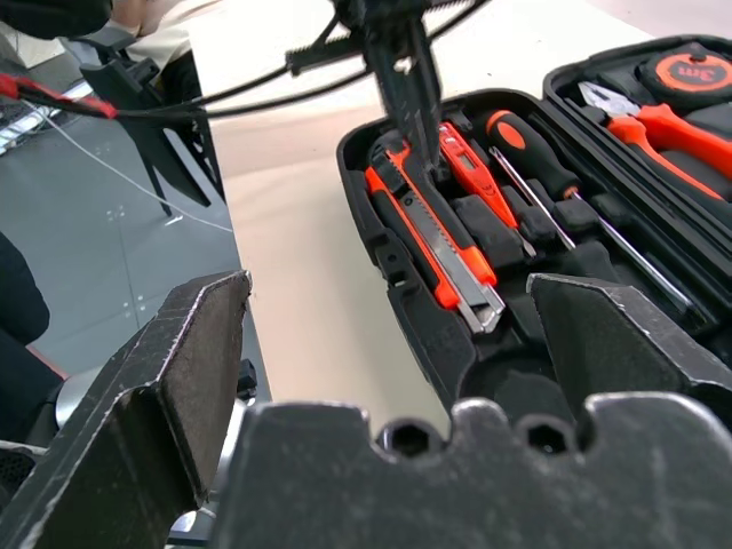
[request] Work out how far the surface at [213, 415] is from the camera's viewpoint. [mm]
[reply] Around 75 millimetres.
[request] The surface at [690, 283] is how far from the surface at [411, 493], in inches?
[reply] 8.6 inches or so.
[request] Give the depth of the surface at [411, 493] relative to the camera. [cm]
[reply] Estimated at 4.3 centimetres.
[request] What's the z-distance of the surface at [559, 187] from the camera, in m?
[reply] Roughly 0.250 metres.
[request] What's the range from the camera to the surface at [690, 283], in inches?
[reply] Estimated at 8.1 inches.
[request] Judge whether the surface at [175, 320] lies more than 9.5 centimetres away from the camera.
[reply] No
